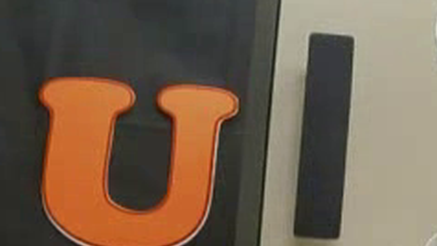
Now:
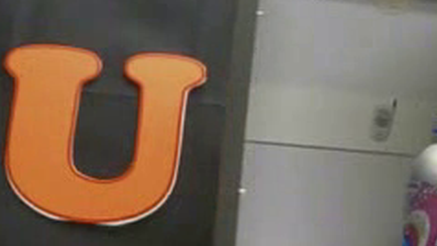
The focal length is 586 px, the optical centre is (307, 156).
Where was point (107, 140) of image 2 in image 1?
[142, 171]
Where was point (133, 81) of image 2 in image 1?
[166, 113]
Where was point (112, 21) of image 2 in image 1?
[145, 52]
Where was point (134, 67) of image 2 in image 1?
[167, 98]
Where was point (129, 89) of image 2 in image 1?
[162, 120]
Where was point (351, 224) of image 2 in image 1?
out of view
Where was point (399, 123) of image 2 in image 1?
hidden
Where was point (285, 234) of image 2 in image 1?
out of view
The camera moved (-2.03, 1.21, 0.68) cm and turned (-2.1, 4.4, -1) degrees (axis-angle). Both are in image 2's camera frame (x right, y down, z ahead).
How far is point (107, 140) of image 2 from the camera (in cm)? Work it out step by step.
In image 1: (142, 171)
Lens distortion: too large to triangulate
Estimated depth ≈ 80.1 cm
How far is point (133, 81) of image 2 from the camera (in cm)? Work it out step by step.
In image 1: (166, 113)
Lens distortion: too large to triangulate
Estimated depth ≈ 81.8 cm
